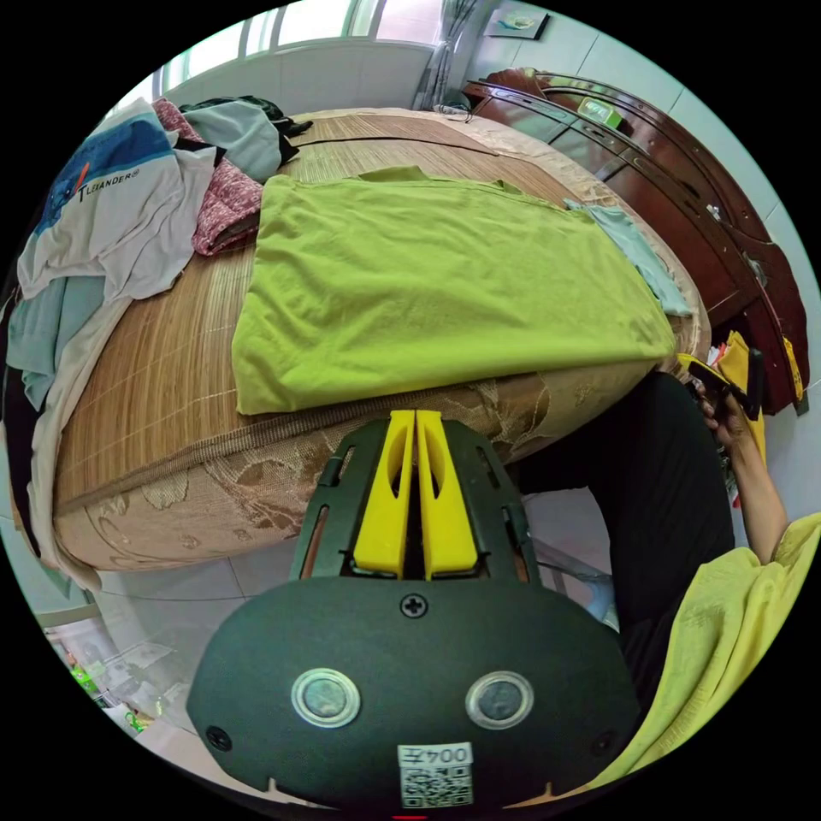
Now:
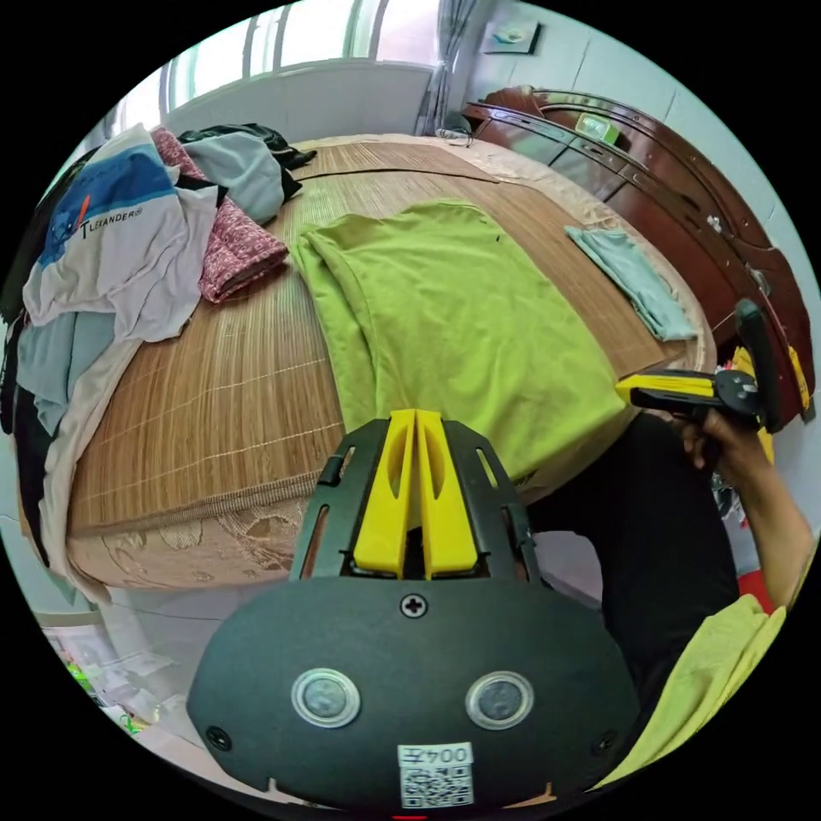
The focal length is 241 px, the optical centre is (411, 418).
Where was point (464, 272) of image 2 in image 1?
[463, 232]
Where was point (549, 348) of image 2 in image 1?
[545, 307]
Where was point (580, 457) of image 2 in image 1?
[572, 416]
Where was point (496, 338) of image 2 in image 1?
[495, 291]
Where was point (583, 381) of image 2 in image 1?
[577, 340]
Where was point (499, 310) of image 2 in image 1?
[497, 268]
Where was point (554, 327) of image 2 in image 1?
[549, 289]
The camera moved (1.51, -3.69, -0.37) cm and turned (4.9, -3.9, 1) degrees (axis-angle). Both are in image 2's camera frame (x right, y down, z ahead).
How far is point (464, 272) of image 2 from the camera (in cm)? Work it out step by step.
In image 1: (463, 232)
Lens distortion: too large to triangulate
Estimated depth: about 30.7 cm
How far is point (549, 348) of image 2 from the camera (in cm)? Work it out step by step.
In image 1: (545, 307)
Lens distortion: too large to triangulate
Estimated depth: about 27.4 cm
